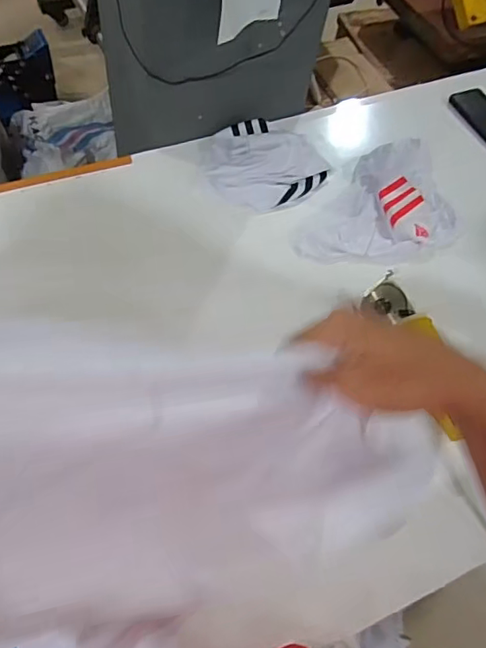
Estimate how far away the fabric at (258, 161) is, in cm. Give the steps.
Edge pixels: (204, 165), (331, 166)
Real span ≈ 22.7 cm
Apparent span = sqrt((331 - 204)^2 + (166 - 165)^2) = 127 px
Focal length ≈ 520 px
Distance from the camera = focal length * real span / apparent span = 520 * 22.7 / 127 = 92.9 cm
